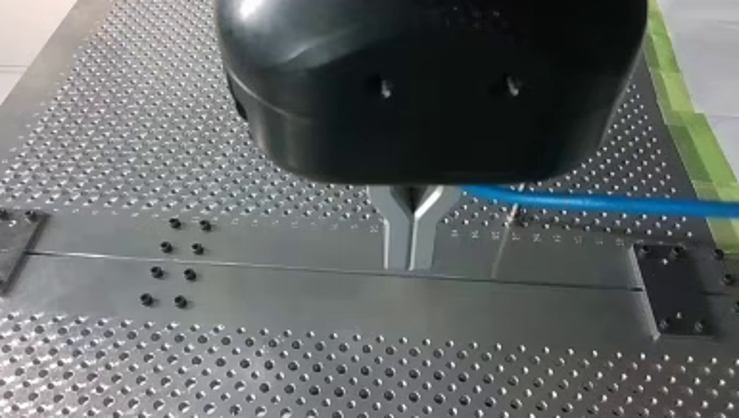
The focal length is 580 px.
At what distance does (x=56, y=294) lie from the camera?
0.518m

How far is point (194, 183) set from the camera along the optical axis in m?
0.616

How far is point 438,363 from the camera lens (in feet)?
1.576

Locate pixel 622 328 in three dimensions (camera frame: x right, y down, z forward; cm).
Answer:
(22.0, 10.5, 50.8)

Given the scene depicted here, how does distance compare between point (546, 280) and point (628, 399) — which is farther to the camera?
point (546, 280)

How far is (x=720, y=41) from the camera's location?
32.88 inches

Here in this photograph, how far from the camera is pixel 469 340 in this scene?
19.54 inches

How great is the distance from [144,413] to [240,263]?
0.155 meters

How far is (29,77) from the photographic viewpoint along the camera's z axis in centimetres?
73.2

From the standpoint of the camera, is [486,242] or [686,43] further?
[686,43]

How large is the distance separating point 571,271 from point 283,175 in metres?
0.308

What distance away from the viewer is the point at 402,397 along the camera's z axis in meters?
0.460

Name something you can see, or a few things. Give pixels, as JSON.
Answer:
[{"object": "blue cable", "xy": [601, 204]}]

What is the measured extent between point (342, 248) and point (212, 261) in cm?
12.4

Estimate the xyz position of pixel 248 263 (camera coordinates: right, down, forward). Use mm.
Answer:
(-114, 52, 546)

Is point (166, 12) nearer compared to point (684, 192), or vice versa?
point (684, 192)

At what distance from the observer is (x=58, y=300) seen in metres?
0.514

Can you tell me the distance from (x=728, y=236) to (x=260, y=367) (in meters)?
0.468
